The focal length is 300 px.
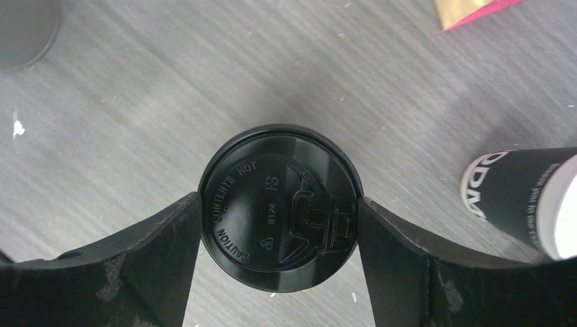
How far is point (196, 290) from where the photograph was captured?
272 millimetres

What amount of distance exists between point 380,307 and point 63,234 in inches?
11.14

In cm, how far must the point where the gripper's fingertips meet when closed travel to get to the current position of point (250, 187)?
1.7

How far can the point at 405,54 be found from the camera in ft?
0.830

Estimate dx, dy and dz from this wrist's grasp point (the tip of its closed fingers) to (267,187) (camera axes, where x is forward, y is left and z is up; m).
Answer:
(-0.006, 0.006, 0.008)

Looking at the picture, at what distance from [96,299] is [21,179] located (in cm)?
27.5

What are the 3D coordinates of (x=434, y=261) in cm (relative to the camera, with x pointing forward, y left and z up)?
(7.1, -3.6, -2.3)

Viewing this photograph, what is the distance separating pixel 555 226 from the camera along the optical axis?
0.162 meters

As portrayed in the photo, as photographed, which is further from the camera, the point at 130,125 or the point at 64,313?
the point at 130,125

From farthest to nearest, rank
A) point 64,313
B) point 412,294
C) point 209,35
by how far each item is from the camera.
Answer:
1. point 209,35
2. point 412,294
3. point 64,313

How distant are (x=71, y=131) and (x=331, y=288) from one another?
27.2 cm

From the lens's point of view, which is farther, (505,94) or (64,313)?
(505,94)

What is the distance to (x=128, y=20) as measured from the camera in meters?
0.245

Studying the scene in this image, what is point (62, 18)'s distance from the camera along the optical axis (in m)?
0.244

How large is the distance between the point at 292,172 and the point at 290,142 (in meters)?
0.015

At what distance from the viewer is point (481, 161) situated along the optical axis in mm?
250

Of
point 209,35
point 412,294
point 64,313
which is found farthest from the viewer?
point 209,35

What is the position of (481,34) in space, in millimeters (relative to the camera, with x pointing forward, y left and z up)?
(252, -170, 115)

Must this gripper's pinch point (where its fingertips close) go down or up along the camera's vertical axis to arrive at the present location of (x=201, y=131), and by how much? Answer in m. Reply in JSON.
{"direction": "up", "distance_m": 0.049}

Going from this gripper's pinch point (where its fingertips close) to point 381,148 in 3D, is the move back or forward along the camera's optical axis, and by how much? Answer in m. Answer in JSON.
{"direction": "forward", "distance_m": 0.112}

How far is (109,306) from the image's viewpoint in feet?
0.223

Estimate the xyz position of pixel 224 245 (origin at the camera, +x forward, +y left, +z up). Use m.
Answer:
(0.144, 0.030, -0.038)

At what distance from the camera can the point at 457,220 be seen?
270mm

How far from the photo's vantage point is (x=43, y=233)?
0.264m

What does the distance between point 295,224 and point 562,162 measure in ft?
0.542

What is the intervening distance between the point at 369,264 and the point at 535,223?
0.128 meters

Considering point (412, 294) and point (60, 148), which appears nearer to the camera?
point (412, 294)
